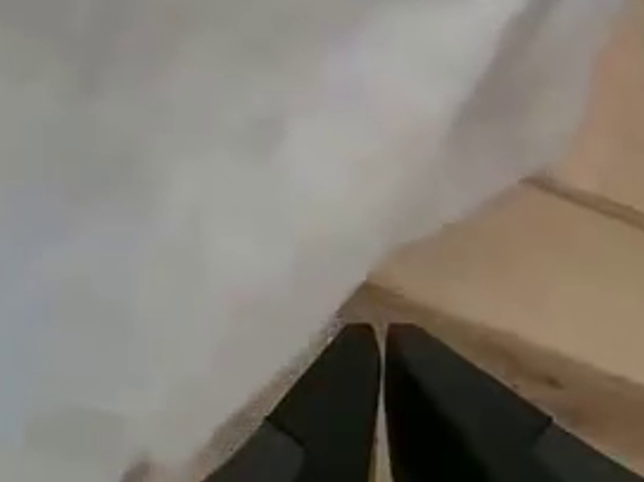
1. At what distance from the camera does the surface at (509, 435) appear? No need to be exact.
About 72mm.
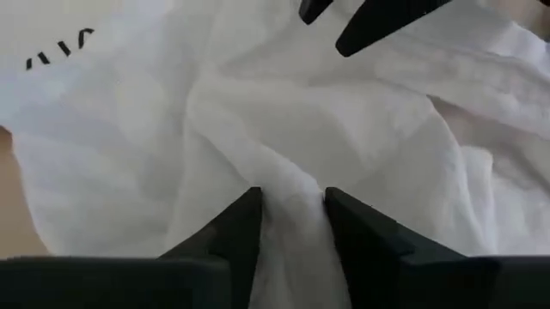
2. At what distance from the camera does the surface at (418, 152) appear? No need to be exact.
About 132mm.
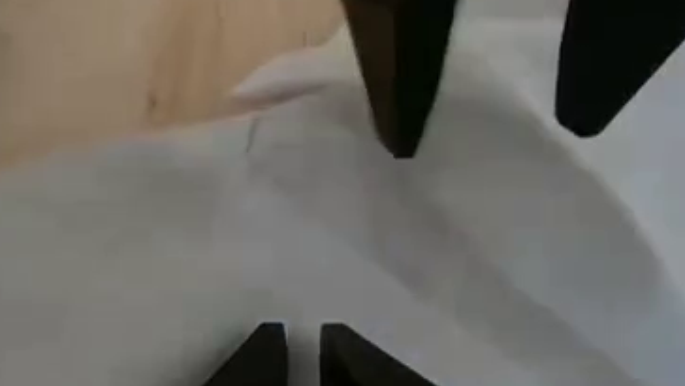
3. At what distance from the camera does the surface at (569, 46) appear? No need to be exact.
About 146mm.
